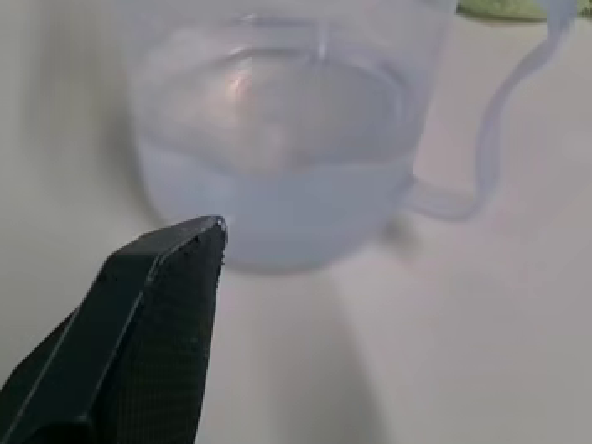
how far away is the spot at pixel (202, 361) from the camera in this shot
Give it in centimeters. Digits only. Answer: 9.1
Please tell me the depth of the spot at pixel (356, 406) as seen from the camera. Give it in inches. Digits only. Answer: 6.3
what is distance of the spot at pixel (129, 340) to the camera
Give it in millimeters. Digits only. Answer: 66
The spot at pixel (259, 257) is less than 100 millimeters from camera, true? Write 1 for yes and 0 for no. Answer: 0
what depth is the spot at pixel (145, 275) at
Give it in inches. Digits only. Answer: 2.9
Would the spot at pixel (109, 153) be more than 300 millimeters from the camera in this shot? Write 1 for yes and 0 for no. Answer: 0
